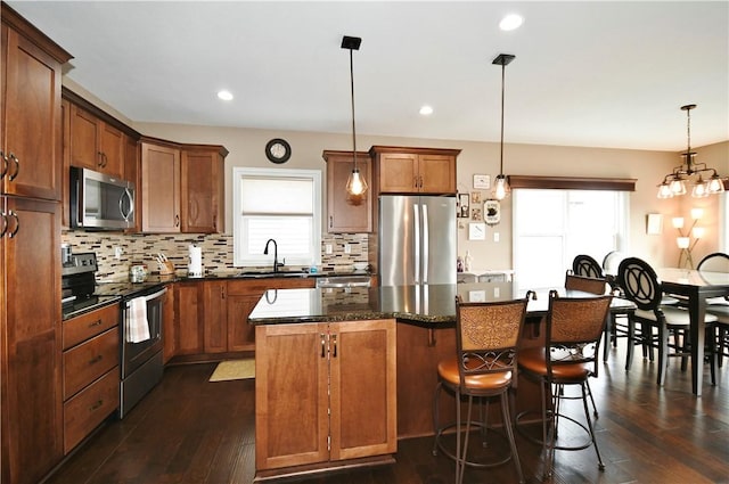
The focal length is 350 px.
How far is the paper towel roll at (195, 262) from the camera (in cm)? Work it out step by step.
Endpoints: (195, 244), (195, 277)
Actual size ~ 37.8 cm
Apparent size = 277 - 244 = 33 px
Distance = focal length * actual size / apparent size = 350 * 37.8 / 33 = 400.9 cm
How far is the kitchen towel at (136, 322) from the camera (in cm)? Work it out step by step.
Endpoints: (136, 297), (137, 343)
Actual size ~ 34.5 cm
Apparent size = sqrt((137 - 136)**2 + (343 - 297)**2) = 46 px
Distance = focal length * actual size / apparent size = 350 * 34.5 / 46 = 262.5 cm
